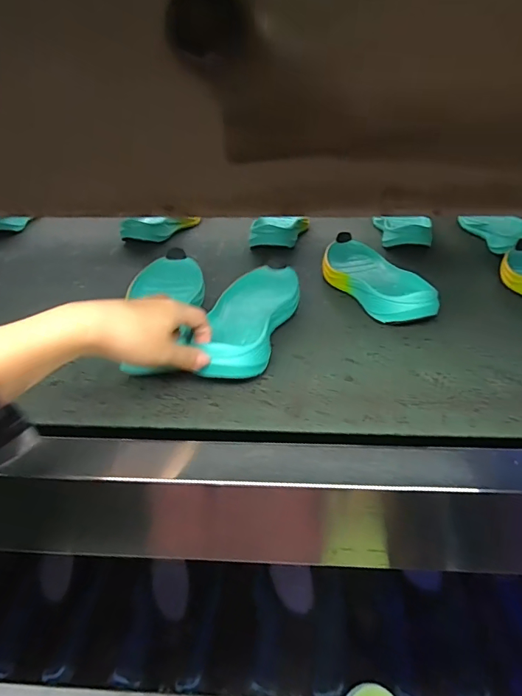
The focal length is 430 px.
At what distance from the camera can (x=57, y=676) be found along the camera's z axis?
0.612m

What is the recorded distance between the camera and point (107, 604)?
682 mm

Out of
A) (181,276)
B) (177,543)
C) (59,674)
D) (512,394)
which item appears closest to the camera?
(512,394)

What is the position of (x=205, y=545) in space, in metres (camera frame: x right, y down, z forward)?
(-0.095, 0.338, 0.741)

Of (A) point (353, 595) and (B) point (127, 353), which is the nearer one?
(B) point (127, 353)

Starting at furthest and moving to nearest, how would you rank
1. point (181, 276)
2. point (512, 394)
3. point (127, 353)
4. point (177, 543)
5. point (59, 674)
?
point (177, 543)
point (59, 674)
point (181, 276)
point (512, 394)
point (127, 353)

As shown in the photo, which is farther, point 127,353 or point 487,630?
point 487,630

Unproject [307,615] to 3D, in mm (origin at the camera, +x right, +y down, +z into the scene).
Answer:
(71, 409, 663)

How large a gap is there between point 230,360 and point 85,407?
13.4 centimetres

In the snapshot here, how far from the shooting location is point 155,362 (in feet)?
1.097

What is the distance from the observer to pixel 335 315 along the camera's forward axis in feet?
1.710

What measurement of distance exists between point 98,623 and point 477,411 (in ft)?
2.113

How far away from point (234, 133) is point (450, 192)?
0.047 metres

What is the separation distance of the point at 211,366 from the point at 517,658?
2.141 feet

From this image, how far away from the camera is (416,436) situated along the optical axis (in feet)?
1.142

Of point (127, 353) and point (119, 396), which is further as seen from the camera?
point (119, 396)

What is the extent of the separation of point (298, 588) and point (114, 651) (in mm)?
288

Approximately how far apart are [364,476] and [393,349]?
0.190 m

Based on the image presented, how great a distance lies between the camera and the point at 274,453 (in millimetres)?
328

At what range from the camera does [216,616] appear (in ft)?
2.142

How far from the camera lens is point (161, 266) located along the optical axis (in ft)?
1.856

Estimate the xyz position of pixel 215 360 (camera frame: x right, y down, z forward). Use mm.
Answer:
(-41, 12, 387)

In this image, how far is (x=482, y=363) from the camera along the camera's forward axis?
43.0 centimetres
